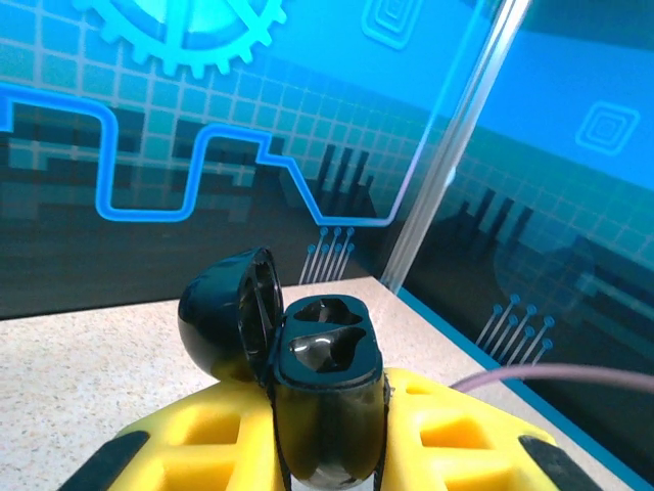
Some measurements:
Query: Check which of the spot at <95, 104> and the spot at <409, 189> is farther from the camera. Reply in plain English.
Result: The spot at <409, 189> is further.
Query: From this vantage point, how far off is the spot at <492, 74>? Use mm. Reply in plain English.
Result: 806 mm or so.
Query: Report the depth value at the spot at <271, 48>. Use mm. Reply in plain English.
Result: About 553 mm.
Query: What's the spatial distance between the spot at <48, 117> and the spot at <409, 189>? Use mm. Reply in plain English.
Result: Around 675 mm, point to point.
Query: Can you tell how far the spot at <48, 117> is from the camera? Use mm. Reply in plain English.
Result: Somewhere near 439 mm.
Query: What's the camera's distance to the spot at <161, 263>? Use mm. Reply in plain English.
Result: About 613 mm from the camera.
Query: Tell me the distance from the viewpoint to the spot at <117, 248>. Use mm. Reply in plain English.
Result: The camera is 558 mm from the spot at <117, 248>.
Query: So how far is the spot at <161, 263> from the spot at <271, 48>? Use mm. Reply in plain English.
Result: approx 356 mm
